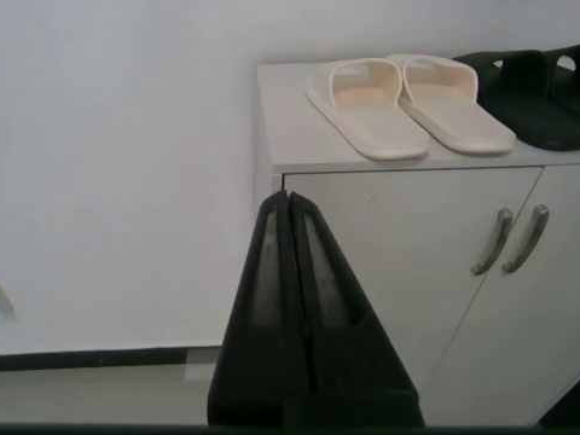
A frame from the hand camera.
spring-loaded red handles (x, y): No spring-loaded red handles in view
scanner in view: No
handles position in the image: (497, 242)
